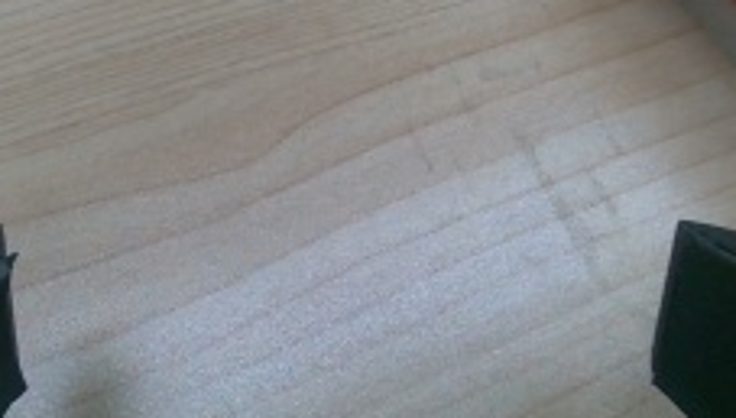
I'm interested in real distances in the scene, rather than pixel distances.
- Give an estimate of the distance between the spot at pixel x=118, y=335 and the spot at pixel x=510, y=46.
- about 9.5 centimeters
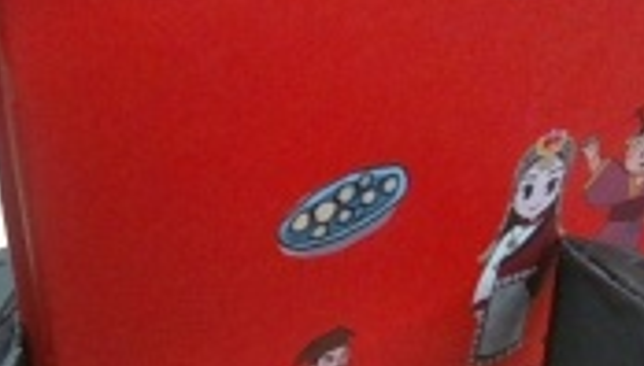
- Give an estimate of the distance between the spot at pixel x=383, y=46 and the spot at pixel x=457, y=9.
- about 0.9 centimeters
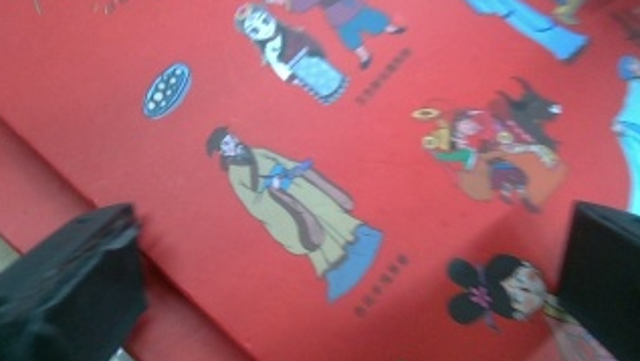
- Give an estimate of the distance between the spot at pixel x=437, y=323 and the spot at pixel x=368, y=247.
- about 2.1 centimeters
